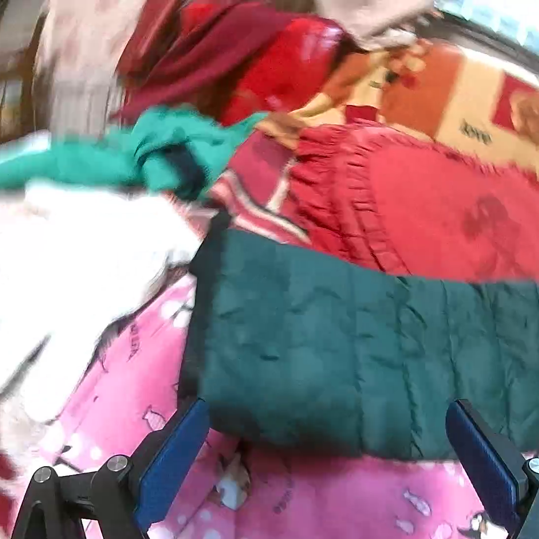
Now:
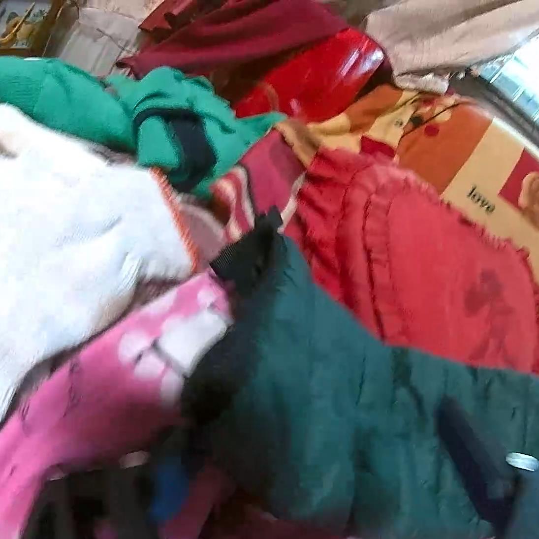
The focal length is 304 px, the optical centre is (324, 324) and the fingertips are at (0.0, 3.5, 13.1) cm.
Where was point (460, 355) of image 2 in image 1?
[465, 274]
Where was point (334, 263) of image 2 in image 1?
[329, 220]
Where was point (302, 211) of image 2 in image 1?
[292, 187]
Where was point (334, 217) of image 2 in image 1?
[323, 185]
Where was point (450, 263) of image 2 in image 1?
[441, 197]
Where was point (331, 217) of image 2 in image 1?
[320, 185]
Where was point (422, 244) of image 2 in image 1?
[409, 187]
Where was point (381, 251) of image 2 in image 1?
[369, 201]
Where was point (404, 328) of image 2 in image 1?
[400, 260]
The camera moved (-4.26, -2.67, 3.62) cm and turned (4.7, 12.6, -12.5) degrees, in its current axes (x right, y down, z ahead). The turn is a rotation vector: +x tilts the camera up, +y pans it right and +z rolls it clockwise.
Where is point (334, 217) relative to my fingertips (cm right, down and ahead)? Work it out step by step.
In image 1: (323, 185)
Lens distortion: small
Corrected for the turn = (323, 185) rotated by (-4.7, -12.6, 12.5) degrees = (284, 208)
Disparity in x = 284 - 334 = -50 px
Pixels from centre = 284 - 324 = -40 px
Depth = (focal length * move right - pixels from centre * move ahead) / disparity = (304 * (-4.26) - (-40) * 3.62) / (-50) = (-1295.04 - (-144.8)) / (-50) = -1150.24 / (-50) = 23.0 cm
Right of the camera ≈ 0.8 cm
Down from the camera ≈ -8.4 cm
From the fingertips = (right, down, depth) - fingertips = (0.8, -8.4, 23.0) - (0.0, 3.5, 13.1) = (0.8, -11.9, 9.9) cm
Between the fingers? no
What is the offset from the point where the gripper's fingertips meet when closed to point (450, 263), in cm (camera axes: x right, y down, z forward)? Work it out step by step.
In image 1: (441, 197)
Lens distortion: too large to triangulate
Depth by eye ≈ 27.0 cm
Right of the camera ≈ 12.0 cm
Down from the camera ≈ -5.9 cm
From the fingertips = (right, down, depth) - fingertips = (12.0, -5.9, 27.0) - (0.0, 3.5, 13.1) = (12.0, -9.4, 13.9) cm
Between the fingers? no
